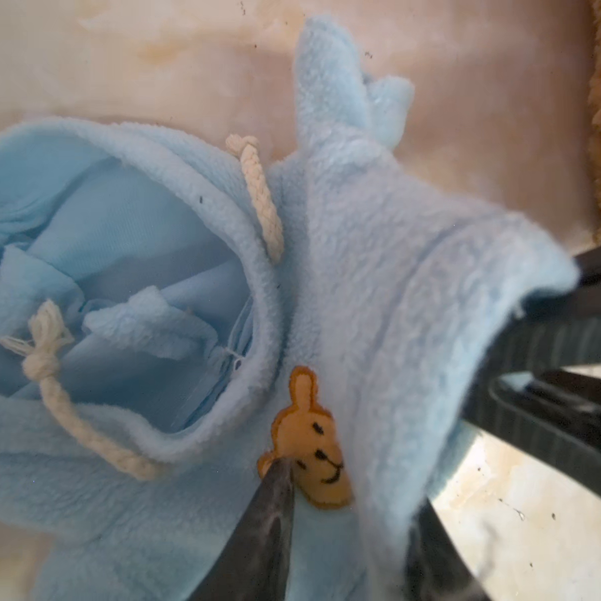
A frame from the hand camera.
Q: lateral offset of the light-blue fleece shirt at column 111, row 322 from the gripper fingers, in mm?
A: left 64 mm
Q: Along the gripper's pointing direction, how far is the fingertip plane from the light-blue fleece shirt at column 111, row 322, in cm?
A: 2.2 cm
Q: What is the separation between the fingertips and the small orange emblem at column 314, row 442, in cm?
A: 1.3 cm
